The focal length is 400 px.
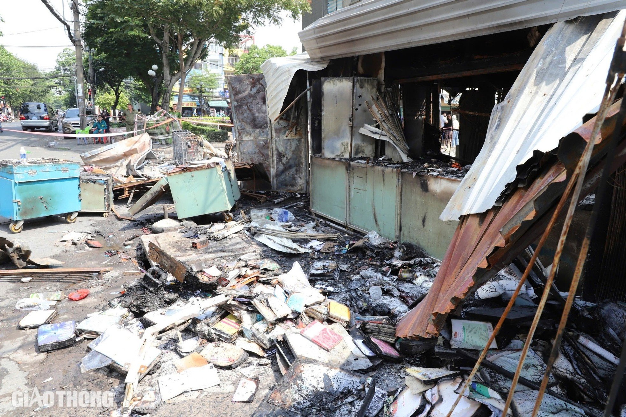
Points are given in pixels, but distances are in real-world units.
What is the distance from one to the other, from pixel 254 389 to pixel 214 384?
368 mm

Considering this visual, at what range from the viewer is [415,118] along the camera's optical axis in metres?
8.35

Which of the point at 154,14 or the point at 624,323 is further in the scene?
the point at 154,14

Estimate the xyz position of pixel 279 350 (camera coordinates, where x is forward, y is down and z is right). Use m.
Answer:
(3.86, 1.36, -0.32)

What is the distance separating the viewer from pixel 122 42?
2134 cm

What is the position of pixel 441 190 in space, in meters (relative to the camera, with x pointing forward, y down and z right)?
(5.51, -0.25, 1.76)

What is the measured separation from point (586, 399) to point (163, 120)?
14.9m

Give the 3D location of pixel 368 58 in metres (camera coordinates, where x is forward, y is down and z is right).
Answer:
(7.74, -2.89, 1.06)

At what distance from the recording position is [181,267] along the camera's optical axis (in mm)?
5012

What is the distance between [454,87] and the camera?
918cm

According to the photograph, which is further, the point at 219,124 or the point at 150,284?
the point at 219,124

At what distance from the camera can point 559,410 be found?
2666mm

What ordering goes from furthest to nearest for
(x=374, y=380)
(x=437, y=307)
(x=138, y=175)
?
(x=138, y=175) → (x=374, y=380) → (x=437, y=307)

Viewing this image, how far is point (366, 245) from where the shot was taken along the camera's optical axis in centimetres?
641

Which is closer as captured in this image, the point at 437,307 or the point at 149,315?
the point at 437,307

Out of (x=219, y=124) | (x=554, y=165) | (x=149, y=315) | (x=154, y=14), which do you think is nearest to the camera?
(x=554, y=165)

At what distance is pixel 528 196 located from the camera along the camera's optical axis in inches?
91.7

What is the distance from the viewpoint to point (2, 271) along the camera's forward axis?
596 centimetres

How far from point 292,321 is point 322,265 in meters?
1.59

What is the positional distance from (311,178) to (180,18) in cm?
1249

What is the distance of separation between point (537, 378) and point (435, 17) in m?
4.38

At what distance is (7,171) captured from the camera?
7445mm

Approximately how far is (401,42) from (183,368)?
5.21m
